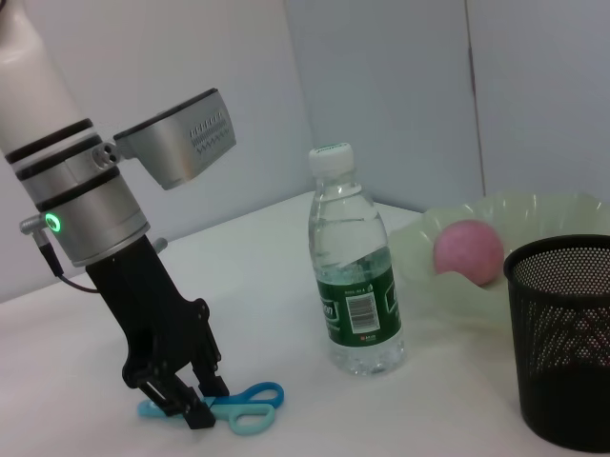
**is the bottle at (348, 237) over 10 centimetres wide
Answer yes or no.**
No

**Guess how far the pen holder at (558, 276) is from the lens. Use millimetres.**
375 millimetres

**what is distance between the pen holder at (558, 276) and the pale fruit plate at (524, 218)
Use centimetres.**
21.5 centimetres

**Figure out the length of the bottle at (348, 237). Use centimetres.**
17.9 centimetres

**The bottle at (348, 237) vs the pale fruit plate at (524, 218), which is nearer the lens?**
The bottle

